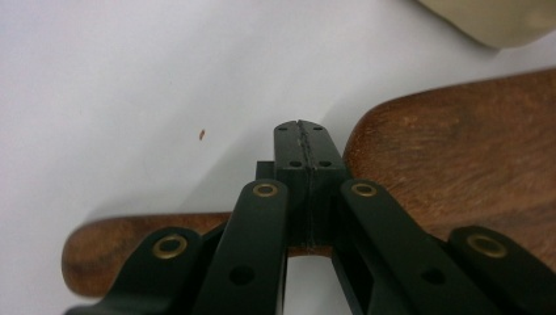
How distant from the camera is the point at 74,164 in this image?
129mm

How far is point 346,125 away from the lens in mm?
133

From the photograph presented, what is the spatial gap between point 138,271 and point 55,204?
10.2cm

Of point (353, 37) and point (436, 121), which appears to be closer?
point (436, 121)

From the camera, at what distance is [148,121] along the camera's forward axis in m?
0.132

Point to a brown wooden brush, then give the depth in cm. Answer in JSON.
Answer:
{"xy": [459, 158], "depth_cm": 10.9}

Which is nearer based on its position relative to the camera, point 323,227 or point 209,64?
point 323,227

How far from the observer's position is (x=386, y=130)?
0.113 m

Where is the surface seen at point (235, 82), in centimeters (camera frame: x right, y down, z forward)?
(-2.0, -3.6, 13.5)

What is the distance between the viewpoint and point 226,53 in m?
0.137

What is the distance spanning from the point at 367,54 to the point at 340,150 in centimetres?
5.3

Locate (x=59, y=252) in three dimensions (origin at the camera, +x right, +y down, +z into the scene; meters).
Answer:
(-0.095, 0.041, 0.123)

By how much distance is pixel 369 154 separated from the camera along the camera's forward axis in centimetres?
11.2

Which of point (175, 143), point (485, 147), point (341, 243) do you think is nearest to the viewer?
point (341, 243)

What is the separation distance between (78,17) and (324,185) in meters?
0.147

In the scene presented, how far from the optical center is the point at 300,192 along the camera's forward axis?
0.281 feet

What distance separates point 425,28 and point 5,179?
0.687 feet

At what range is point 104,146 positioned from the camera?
0.130 metres
